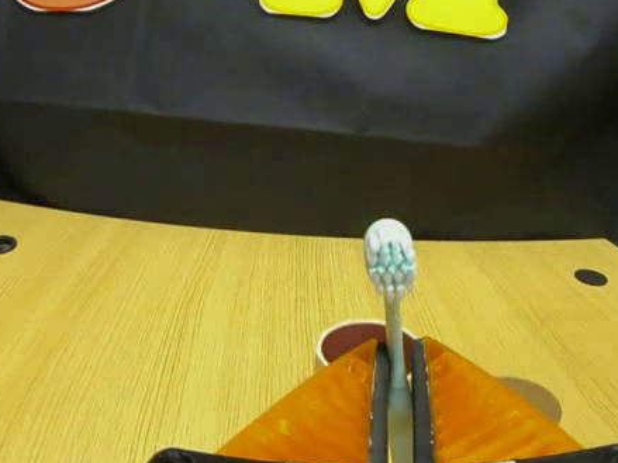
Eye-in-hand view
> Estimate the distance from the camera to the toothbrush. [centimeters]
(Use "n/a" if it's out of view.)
around 12.5 cm
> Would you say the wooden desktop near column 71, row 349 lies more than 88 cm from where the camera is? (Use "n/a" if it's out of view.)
no
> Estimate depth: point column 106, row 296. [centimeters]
around 44.7 cm
